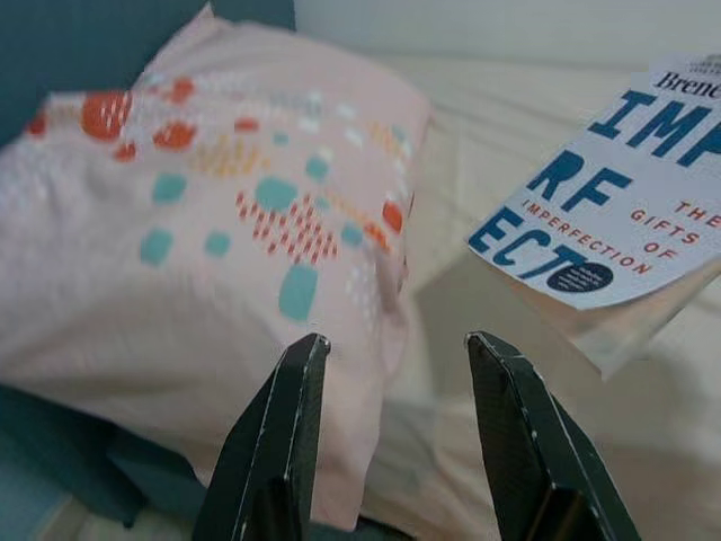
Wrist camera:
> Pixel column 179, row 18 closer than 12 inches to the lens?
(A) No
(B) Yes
A
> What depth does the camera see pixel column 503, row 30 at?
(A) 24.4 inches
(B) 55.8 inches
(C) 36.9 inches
C
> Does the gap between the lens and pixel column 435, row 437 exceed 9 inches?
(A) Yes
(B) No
A
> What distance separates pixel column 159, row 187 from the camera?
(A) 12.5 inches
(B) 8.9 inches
A
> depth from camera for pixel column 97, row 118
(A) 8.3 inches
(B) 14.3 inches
B
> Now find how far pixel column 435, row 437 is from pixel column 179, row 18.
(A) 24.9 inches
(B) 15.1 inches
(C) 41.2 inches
A
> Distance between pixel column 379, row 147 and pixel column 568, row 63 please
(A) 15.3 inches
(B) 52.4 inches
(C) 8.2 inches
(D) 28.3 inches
D
